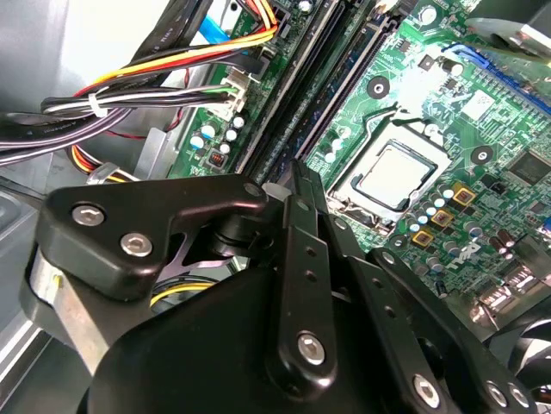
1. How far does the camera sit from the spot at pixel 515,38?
Maybe 11.8 centimeters.
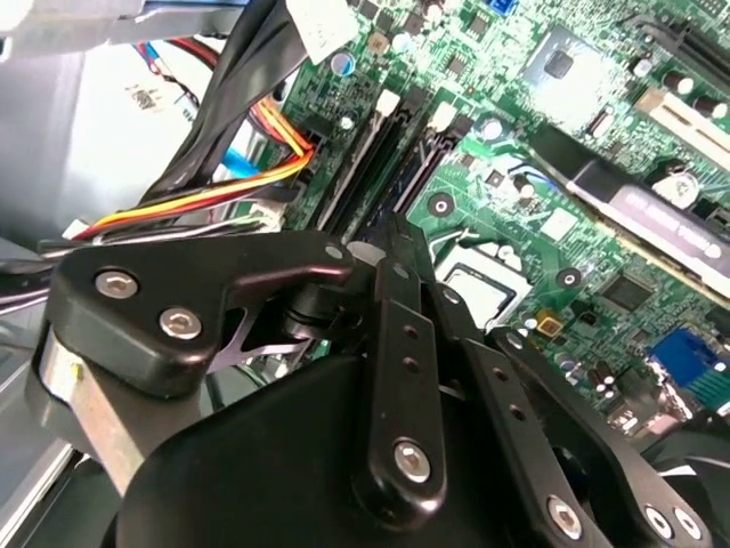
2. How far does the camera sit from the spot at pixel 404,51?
Maybe 17.2 centimeters.
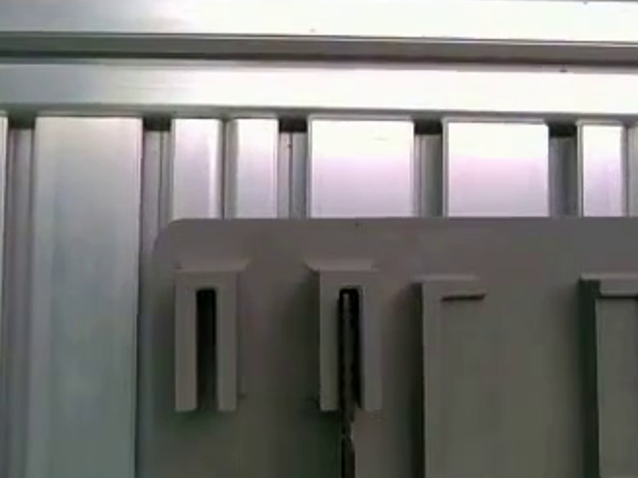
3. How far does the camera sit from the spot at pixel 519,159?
Maybe 23.1 centimeters.
